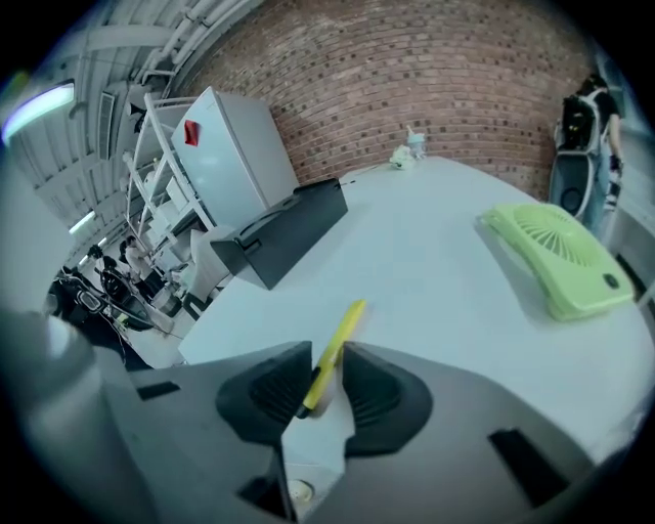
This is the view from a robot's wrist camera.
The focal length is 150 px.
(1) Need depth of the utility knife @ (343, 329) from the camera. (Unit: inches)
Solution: 4.7 inches
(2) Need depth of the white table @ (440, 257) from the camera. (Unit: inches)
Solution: 5.9 inches
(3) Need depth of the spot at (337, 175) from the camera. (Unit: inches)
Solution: 45.7 inches
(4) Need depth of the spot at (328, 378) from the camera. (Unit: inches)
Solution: 3.7 inches
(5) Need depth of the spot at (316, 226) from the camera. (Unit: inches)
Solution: 10.4 inches
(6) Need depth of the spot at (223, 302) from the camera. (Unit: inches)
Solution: 8.8 inches
